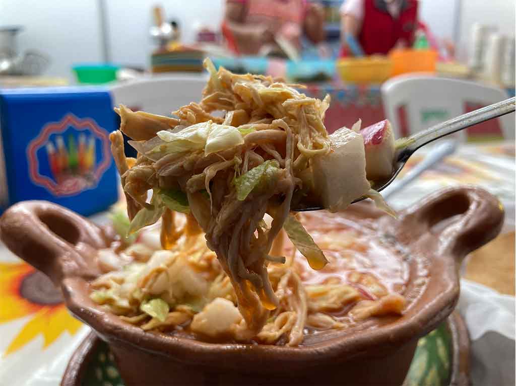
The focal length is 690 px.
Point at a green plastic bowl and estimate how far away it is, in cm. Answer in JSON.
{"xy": [95, 73], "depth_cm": 271.3}
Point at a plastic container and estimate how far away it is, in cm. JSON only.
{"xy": [364, 69], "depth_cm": 246.1}
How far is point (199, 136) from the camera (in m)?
0.75
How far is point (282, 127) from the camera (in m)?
0.77
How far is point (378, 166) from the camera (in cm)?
82.7
